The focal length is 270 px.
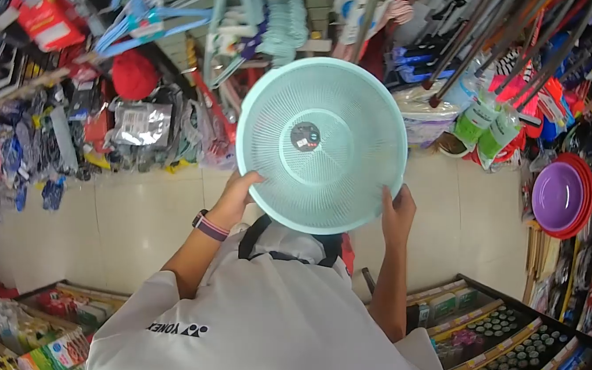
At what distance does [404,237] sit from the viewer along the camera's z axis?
1.586 feet

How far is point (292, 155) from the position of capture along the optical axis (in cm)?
56.5

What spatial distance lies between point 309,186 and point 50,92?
4.772 feet

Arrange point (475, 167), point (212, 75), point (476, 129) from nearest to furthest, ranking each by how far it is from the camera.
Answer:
1. point (212, 75)
2. point (476, 129)
3. point (475, 167)

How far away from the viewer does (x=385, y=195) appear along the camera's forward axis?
478 millimetres

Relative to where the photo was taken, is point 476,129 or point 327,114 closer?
point 327,114

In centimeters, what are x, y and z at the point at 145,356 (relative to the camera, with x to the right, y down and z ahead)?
(-12.8, 16.5, 18.5)

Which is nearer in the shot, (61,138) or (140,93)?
(140,93)

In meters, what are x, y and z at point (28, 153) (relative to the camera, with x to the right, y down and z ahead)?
(-1.586, -0.145, 1.021)

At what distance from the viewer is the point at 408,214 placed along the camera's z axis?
48.0 cm

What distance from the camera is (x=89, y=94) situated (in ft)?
2.788

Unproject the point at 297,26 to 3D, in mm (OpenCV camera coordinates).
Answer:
(17, -364, 551)

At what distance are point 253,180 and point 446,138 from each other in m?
1.110

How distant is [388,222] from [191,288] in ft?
1.212

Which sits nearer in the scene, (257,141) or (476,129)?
(257,141)

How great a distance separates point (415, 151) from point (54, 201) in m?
2.455

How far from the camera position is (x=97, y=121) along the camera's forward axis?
2.967ft

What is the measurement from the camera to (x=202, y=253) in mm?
439

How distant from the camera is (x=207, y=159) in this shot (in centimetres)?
128.5

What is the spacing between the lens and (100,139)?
94.6 centimetres

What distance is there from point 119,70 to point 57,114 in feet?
2.458

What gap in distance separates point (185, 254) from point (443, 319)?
1531 millimetres

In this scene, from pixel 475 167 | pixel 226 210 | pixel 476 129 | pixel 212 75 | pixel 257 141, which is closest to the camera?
pixel 226 210
